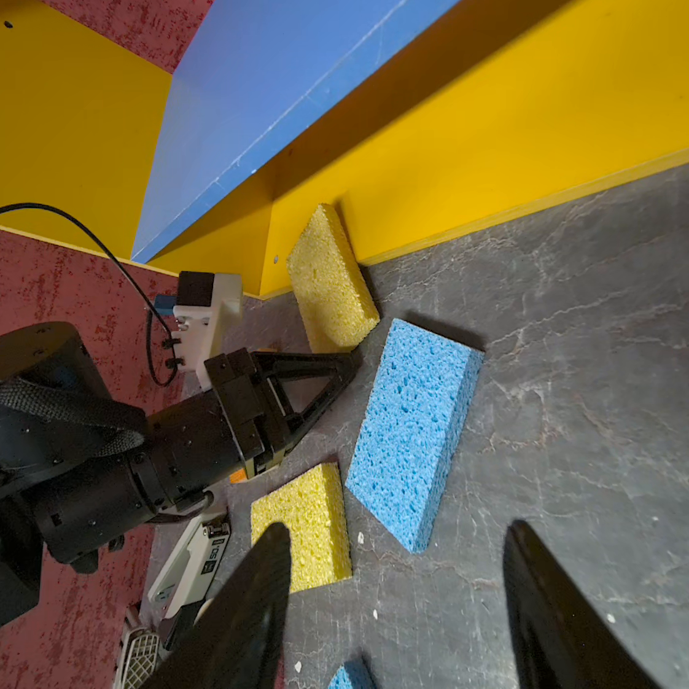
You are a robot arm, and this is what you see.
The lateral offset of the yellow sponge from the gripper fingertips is 52mm left.
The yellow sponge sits 352mm from the camera.
